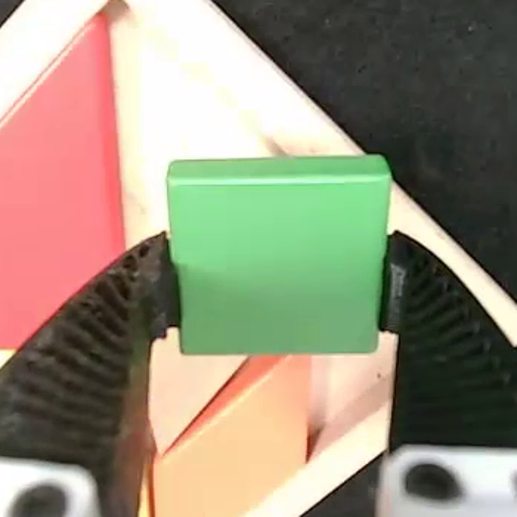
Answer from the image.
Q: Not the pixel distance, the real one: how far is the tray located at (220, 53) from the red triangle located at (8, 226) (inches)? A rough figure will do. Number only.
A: 2
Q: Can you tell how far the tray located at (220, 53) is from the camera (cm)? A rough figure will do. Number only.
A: 13
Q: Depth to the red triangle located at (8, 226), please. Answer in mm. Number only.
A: 133
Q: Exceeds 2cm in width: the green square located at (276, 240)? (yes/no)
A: Yes.
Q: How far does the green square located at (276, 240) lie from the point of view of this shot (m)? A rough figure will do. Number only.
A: 0.12
